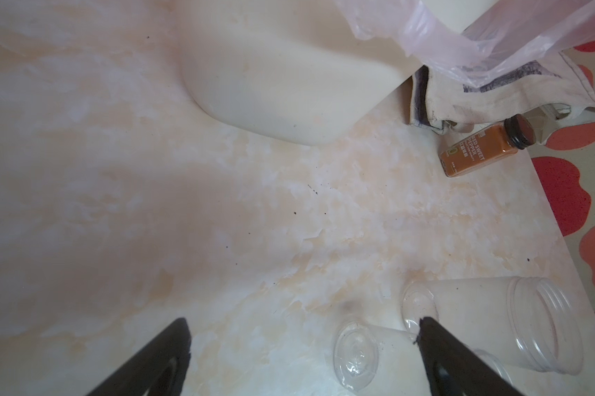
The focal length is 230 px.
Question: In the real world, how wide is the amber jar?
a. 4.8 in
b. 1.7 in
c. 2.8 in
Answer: b.

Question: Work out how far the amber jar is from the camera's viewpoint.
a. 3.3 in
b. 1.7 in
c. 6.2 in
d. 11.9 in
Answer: d.

